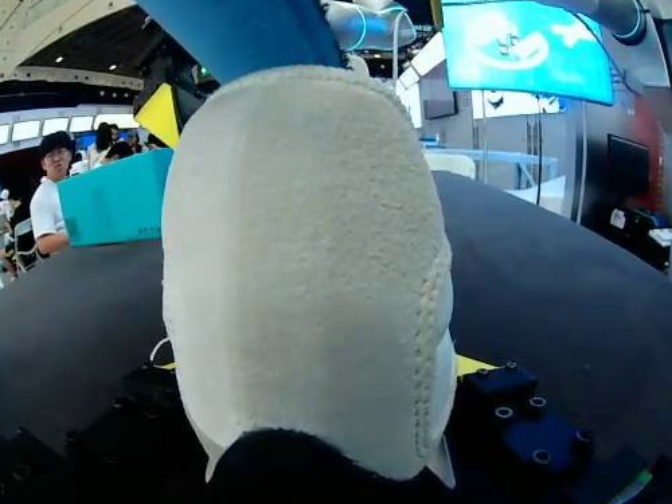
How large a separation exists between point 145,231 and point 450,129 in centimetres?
556.6

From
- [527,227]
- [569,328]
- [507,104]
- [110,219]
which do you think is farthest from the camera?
[507,104]

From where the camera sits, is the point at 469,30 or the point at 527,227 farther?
the point at 469,30

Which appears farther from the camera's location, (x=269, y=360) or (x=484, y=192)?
(x=484, y=192)

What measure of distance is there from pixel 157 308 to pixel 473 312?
24.6 centimetres

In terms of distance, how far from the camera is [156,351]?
0.152 metres

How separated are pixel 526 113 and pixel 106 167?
4.124 meters

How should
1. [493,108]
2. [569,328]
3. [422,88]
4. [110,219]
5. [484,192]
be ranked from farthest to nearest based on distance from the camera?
[422,88] > [493,108] > [484,192] > [110,219] > [569,328]

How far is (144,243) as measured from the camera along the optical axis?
1.206 ft

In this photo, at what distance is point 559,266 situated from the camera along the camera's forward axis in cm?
22.0

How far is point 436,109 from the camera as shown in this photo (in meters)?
5.036

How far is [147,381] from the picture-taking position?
0.068m

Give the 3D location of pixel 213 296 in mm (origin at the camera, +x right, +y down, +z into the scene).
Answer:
(-25, 9, 54)

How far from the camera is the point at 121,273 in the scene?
271 mm

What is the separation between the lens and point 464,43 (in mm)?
1175

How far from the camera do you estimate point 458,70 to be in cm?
126.8

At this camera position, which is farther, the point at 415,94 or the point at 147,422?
the point at 415,94

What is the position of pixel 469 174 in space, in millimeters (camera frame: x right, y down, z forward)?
(799, -459, 1518)

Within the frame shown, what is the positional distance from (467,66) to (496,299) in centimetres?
162.8

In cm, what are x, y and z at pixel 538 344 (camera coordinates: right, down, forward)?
(12.4, 5.7, 13.5)

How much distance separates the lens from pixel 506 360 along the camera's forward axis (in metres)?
0.131

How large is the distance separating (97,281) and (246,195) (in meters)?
0.333

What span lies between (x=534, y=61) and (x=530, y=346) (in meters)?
1.693
